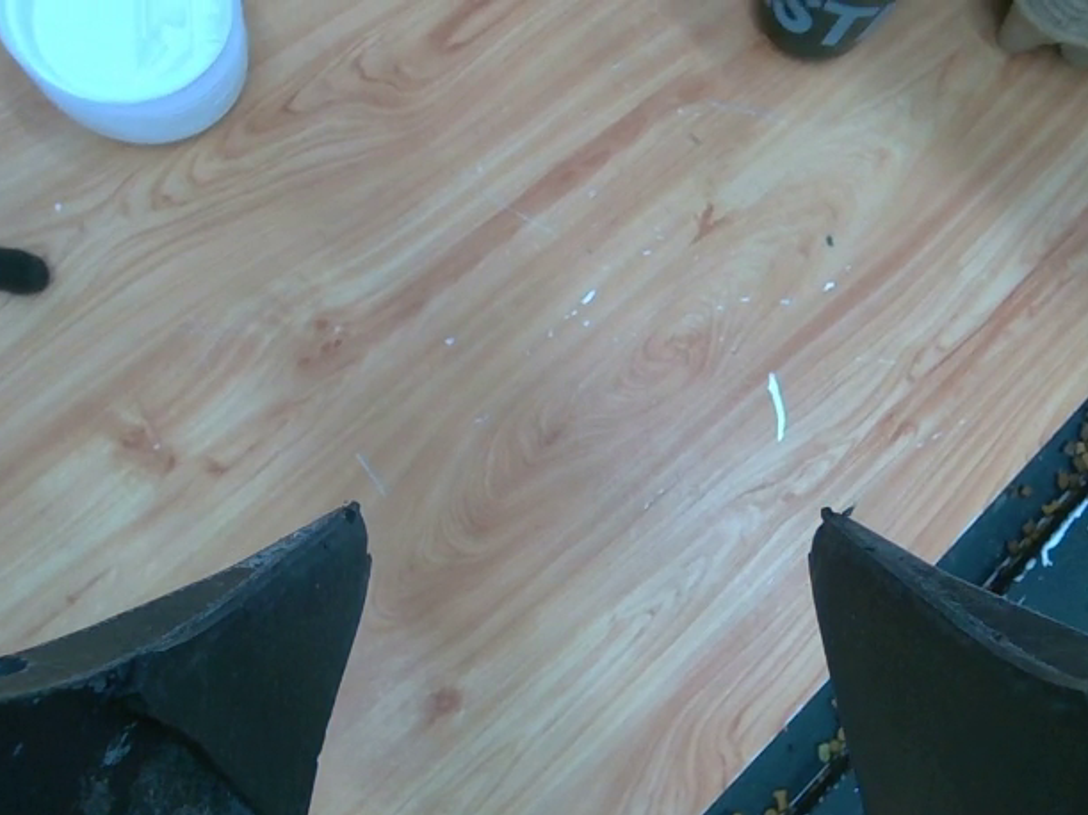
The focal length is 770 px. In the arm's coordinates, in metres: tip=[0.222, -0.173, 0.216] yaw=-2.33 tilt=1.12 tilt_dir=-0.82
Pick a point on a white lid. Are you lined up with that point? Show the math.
White lid: pixel (123, 52)
Where the gripper would land if lowered straight down: (532, 572)
Error right in the picture ≈ -0.178 m
Error up in the picture ≈ 0.208 m
Picture right, in the arm's axes = (cos(yaw), sin(yaw)) = (cos(-2.33), sin(-2.33)) = (-0.688, -0.725)
Picture up, in the arm's axes = (-sin(yaw), cos(yaw)) = (0.725, -0.688)
Move = error right * picture right + error up * picture up = -0.178 * (-0.688, -0.725) + 0.208 * (0.725, -0.688) = (0.273, -0.014) m
Target = tip + move = (0.222, -0.173) + (0.273, -0.014) = (0.495, -0.187) m
Length of the move = sqrt(0.273^2 + (-0.014)^2) = 0.273 m
Lined up (within 0.02 m)? 0.273 >= 0.02, so no
